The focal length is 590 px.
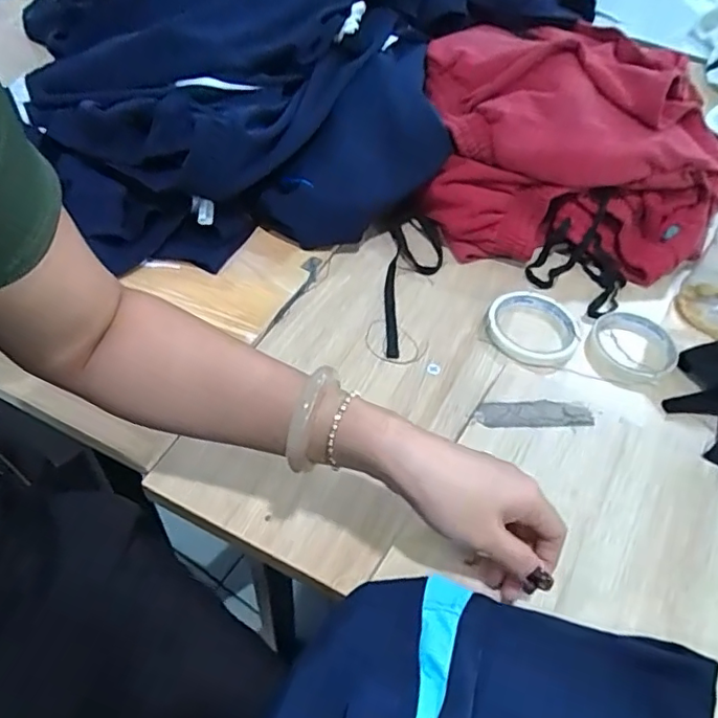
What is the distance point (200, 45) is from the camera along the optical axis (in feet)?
2.087

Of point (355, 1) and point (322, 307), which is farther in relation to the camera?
point (355, 1)

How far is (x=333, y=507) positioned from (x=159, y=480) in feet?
0.456

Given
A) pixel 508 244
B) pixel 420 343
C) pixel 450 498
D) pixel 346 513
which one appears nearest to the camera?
pixel 450 498

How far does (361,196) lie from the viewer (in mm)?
671

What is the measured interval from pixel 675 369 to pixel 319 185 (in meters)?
0.431

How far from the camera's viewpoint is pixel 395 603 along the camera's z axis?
1.259 ft

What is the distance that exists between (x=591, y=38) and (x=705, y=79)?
512mm

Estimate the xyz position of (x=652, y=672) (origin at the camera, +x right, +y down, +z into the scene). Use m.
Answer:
(0.170, 0.181, 0.347)

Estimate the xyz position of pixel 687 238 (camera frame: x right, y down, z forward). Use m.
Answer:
(0.375, -0.138, 0.656)

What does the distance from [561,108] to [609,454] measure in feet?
1.278

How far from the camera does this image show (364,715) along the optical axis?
1.138ft

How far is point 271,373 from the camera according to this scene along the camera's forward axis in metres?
0.373

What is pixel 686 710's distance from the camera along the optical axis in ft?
1.088

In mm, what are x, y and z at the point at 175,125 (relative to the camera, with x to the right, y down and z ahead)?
(-189, -241, 597)

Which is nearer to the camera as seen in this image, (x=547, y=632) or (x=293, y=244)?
(x=547, y=632)

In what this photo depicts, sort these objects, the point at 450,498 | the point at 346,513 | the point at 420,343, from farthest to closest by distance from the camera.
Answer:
the point at 420,343, the point at 346,513, the point at 450,498

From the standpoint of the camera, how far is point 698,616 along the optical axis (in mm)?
391

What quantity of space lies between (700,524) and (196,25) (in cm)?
70.3

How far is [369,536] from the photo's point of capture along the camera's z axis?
45.8 cm

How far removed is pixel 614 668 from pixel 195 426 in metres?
0.293

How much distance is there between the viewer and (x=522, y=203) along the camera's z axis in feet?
2.158

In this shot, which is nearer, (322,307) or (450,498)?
(450,498)
